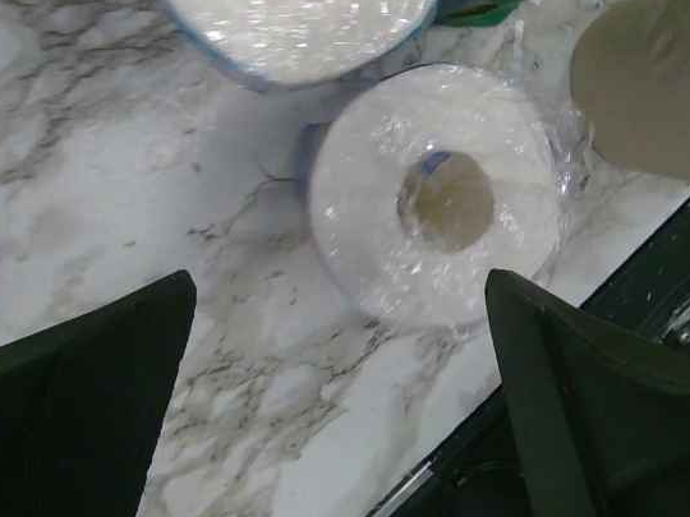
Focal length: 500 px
Query: hey which is further back, the tan roll at 671,67 or the white roll at 432,180
Result: The tan roll
Query: How about the white roll at 432,180, does it exceed 8 cm across? True or false?
Result: True
Query: Using depth, how far is the tan roll at 671,67 from the white roll at 432,180 in cm?
Result: 13.4 cm
